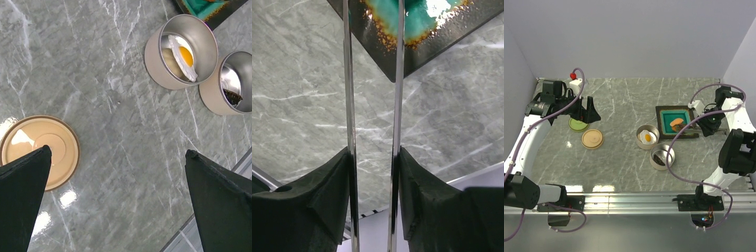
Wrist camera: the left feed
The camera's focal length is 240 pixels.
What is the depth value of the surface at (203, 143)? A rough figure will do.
Looks like 462 mm.
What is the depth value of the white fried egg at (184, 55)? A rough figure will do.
Looks like 395 mm.
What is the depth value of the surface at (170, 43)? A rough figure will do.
Looks like 386 mm.
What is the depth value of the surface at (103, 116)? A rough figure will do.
Looks like 391 mm.
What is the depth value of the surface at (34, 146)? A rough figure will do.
Looks like 343 mm.
